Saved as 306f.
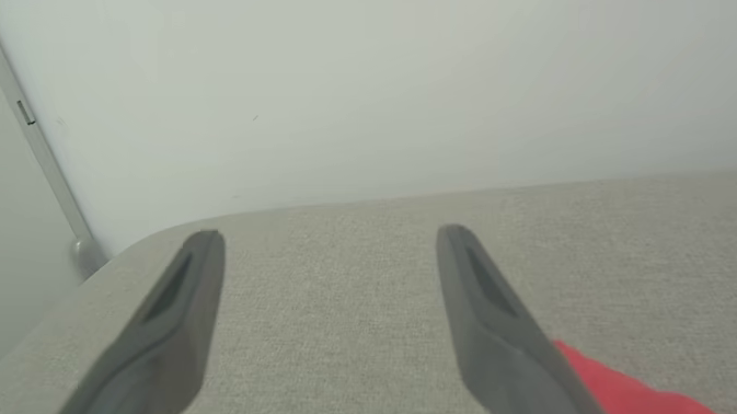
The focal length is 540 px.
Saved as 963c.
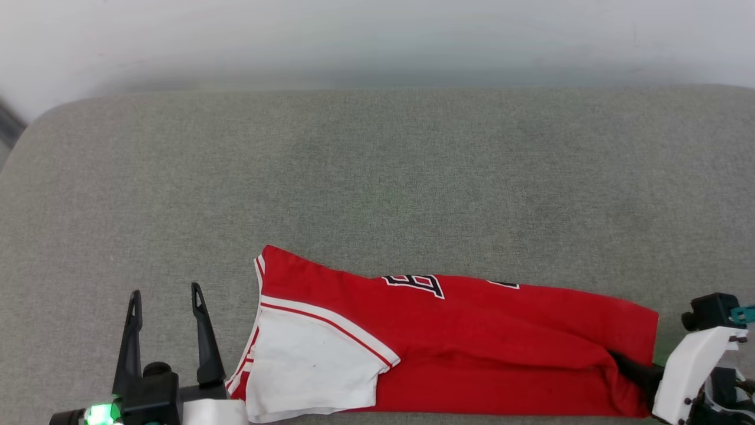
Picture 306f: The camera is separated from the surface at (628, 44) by 22.8 inches.
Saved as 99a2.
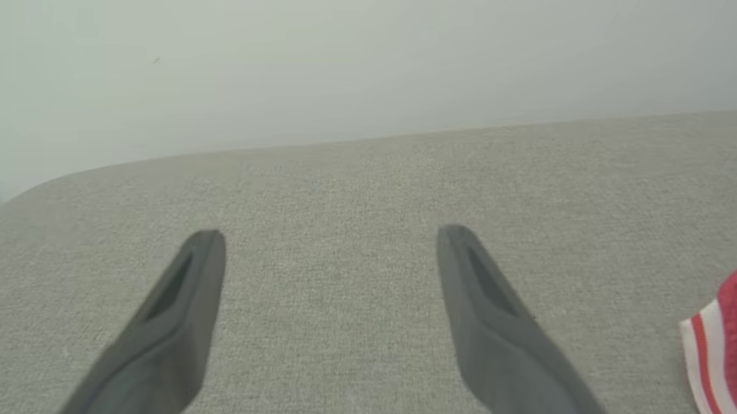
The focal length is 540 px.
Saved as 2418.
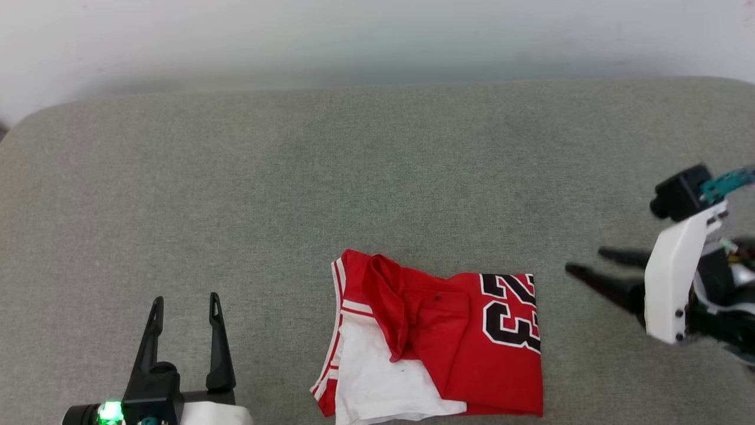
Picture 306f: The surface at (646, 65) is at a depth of 23.0 inches.
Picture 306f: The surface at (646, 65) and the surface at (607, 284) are 14.4 inches apart.
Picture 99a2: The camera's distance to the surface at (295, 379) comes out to 9.7 inches.
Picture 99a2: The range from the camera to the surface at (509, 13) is 23.4 inches.
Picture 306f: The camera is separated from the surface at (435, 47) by 24.5 inches.
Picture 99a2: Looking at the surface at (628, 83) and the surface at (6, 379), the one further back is the surface at (628, 83).
